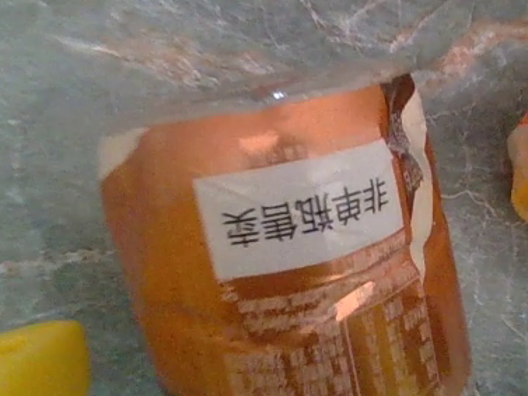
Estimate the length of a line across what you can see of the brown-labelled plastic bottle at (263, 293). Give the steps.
Actual size ~ 5.1 cm
Edge pixels: (137, 316), (453, 260)
Size in the image = sqrt((453 - 137)**2 + (316 - 260)**2) = 321 px
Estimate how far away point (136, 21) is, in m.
0.130
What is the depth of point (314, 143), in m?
0.072
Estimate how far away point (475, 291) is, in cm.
14.4
